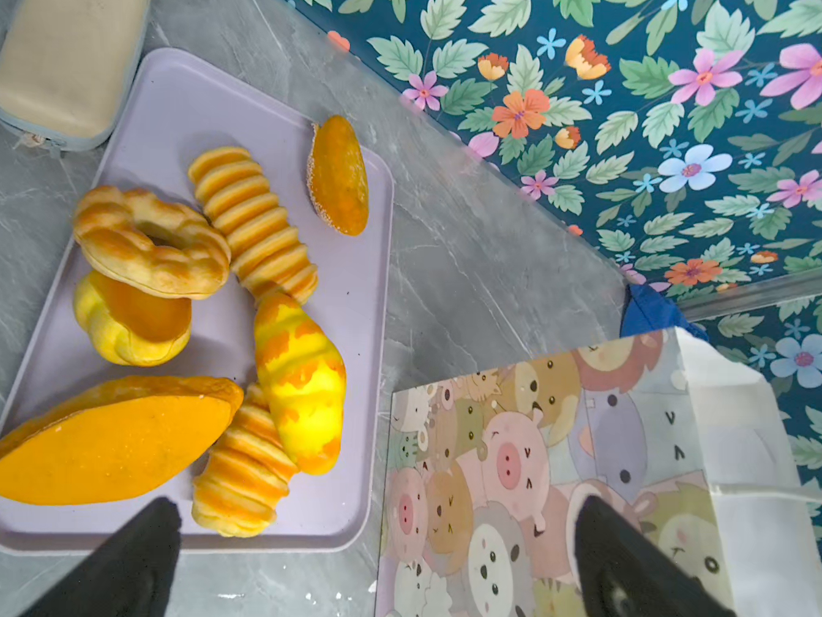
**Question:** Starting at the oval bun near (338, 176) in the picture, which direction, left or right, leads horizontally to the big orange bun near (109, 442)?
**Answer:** Left

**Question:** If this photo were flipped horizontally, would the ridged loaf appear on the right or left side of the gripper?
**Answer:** Right

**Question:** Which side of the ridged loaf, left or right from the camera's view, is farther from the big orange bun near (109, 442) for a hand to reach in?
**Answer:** Right

